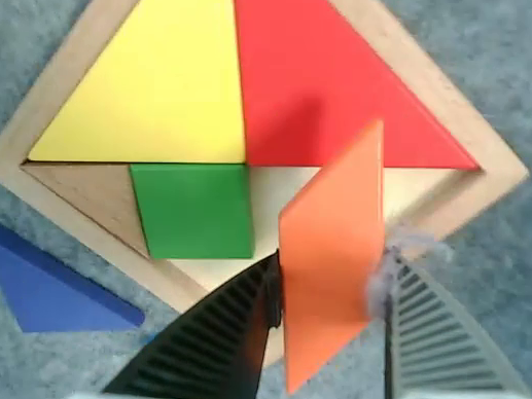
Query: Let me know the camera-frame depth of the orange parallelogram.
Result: 11.5 cm
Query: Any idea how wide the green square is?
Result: 3.6 cm
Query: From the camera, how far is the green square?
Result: 15.0 cm
